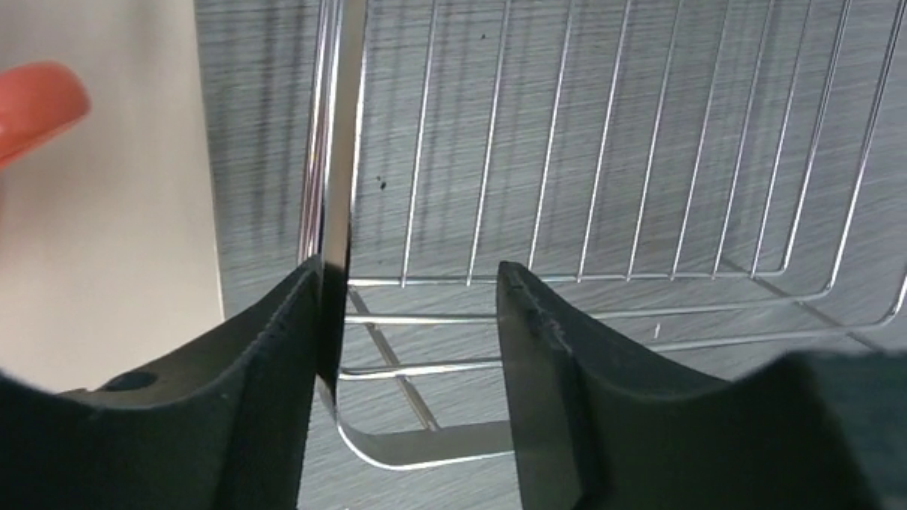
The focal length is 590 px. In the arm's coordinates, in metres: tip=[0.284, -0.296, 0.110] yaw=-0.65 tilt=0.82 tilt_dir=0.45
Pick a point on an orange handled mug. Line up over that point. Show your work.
Orange handled mug: pixel (3, 115)
Where the gripper would land: (315, 213)
Error right in the picture ≈ -0.082 m
Error up in the picture ≈ 0.040 m
Picture right, in the arm's axes = (cos(yaw), sin(yaw)) = (cos(-0.65), sin(-0.65)) = (0.796, -0.605)
Picture up, in the arm's axes = (-sin(yaw), cos(yaw)) = (0.605, 0.796)
Move = error right × picture right + error up × picture up = -0.082 × (0.796, -0.605) + 0.040 × (0.605, 0.796) = (-0.041, 0.081) m
New position = tip + move = (0.284, -0.296) + (-0.041, 0.081) = (0.243, -0.215) m
Length of the move = √((-0.041)² + 0.081²) = 0.091 m
Lined up before the move (within 0.02 m)? 0.091 ≥ 0.02, so no
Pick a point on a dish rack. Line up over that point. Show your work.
Dish rack: pixel (618, 90)
Where the gripper would land: (315, 213)
Error right in the picture ≈ 0.151 m
Error up in the picture ≈ 0.049 m
Picture right, in the arm's axes = (cos(yaw), sin(yaw)) = (cos(-0.65), sin(-0.65)) = (0.796, -0.605)
Picture up, in the arm's axes = (-sin(yaw), cos(yaw)) = (0.605, 0.796)
Move = error right × picture right + error up × picture up = 0.151 × (0.796, -0.605) + 0.049 × (0.605, 0.796) = (0.150, -0.052) m
New position = tip + move = (0.284, -0.296) + (0.150, -0.052) = (0.434, -0.348) m
Length of the move = √(0.150² + (-0.052)²) = 0.159 m
Lined up before the move (within 0.02 m)? 0.159 ≥ 0.02, so no
